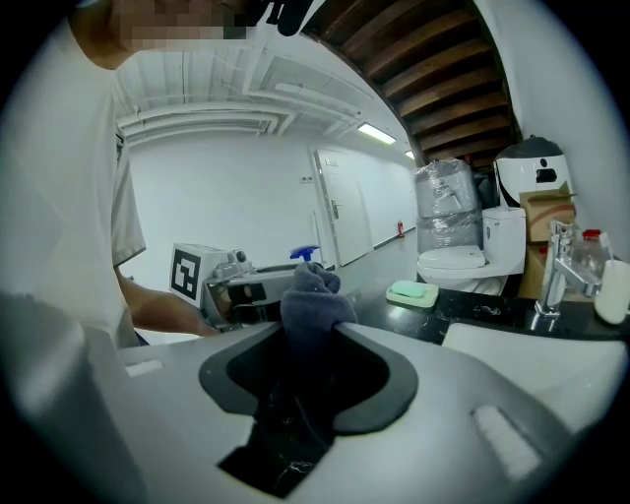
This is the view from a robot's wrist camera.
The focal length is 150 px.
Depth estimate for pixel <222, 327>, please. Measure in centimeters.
15.5
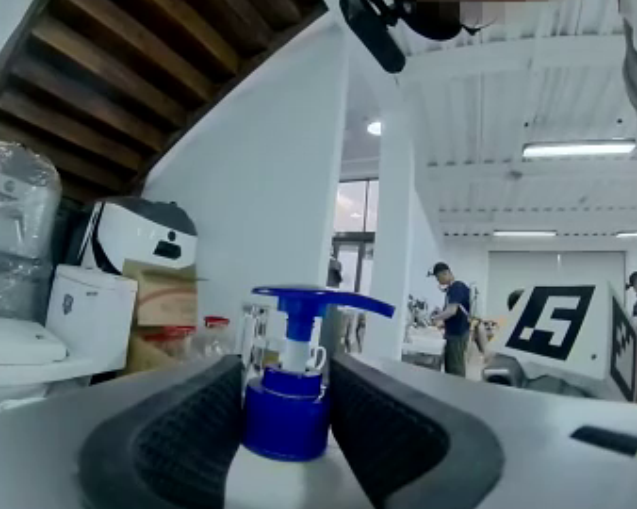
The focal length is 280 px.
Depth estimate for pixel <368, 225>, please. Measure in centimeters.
479.7
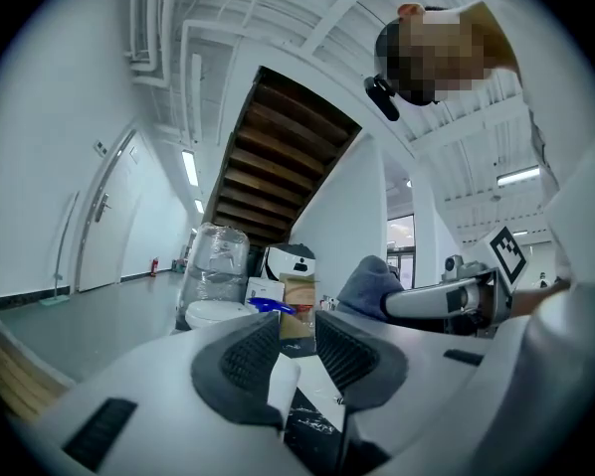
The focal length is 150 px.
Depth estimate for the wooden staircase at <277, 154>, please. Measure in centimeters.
167.2
